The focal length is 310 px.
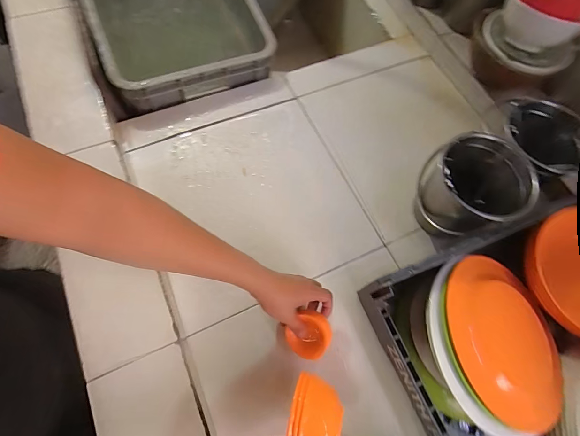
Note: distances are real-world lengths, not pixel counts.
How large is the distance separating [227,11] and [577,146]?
83.8 cm

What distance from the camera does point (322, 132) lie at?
68.6cm

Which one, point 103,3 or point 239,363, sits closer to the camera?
point 239,363

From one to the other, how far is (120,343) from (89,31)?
0.632 m

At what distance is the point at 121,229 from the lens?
1.013 feet

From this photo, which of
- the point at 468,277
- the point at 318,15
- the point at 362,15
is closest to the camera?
the point at 468,277

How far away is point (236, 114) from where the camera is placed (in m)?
0.701

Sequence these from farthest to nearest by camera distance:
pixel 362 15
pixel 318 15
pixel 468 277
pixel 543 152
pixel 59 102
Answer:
pixel 318 15, pixel 362 15, pixel 59 102, pixel 543 152, pixel 468 277

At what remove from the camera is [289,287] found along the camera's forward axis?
44.6 cm

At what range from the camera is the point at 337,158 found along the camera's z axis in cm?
66.3

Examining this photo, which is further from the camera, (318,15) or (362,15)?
(318,15)

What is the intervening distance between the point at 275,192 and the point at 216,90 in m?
0.293

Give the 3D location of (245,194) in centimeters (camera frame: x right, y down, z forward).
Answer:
(-9.0, -4.8, 62.7)

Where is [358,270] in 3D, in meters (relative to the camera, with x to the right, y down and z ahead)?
(0.127, 0.098, 0.575)

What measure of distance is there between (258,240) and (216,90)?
376mm

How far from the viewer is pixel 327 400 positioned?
403 millimetres

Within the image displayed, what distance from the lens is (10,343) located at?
1.115ft

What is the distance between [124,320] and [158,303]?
55 millimetres

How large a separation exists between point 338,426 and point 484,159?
47.8cm

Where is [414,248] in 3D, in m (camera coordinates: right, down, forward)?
(0.241, 0.059, 0.597)

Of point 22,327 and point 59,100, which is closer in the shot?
point 22,327

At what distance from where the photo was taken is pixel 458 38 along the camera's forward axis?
0.749 metres

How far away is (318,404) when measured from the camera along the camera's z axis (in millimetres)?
401
